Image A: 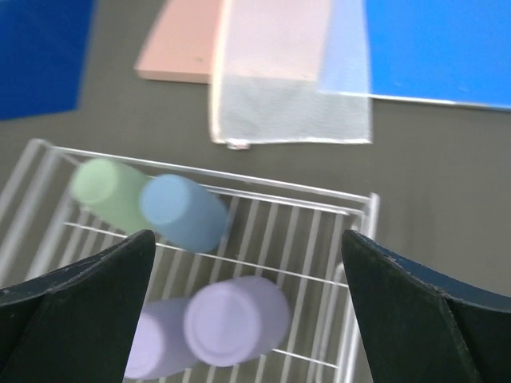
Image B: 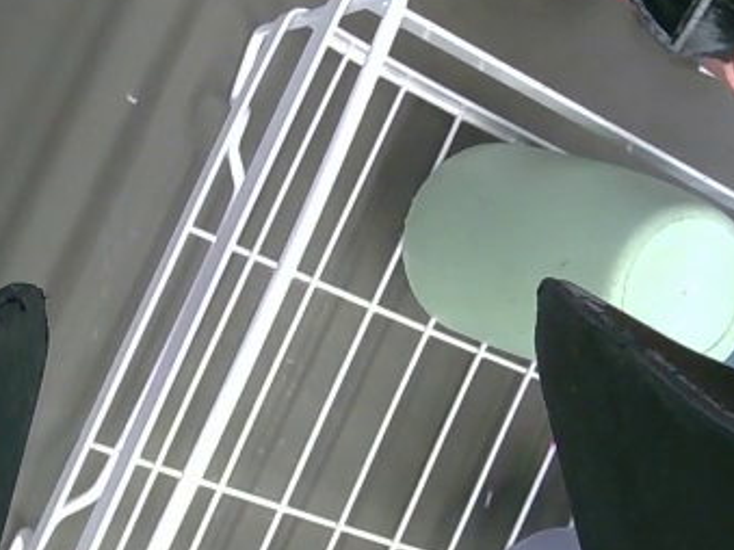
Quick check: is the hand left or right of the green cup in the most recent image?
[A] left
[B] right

[A]

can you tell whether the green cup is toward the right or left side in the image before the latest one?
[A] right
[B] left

[B]

